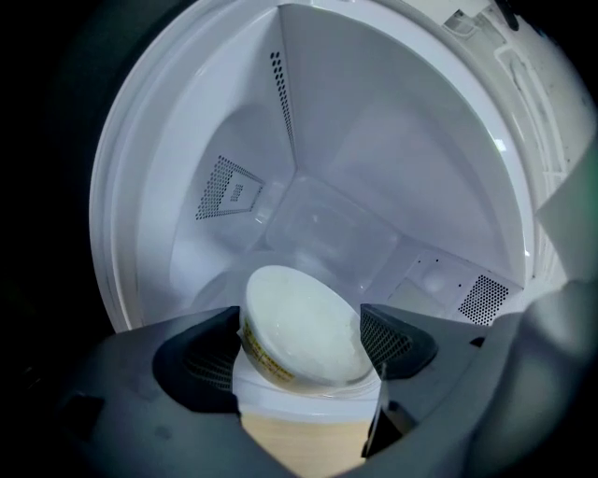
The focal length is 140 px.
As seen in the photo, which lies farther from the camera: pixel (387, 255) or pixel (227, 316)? pixel (387, 255)
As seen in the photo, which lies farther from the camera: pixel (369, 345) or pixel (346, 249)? pixel (346, 249)
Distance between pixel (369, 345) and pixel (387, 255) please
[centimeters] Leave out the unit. 27.3
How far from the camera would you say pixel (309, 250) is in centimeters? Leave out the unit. 28.7
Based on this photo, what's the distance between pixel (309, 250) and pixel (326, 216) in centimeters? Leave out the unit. 7.8
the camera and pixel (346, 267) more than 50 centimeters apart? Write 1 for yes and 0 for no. 0
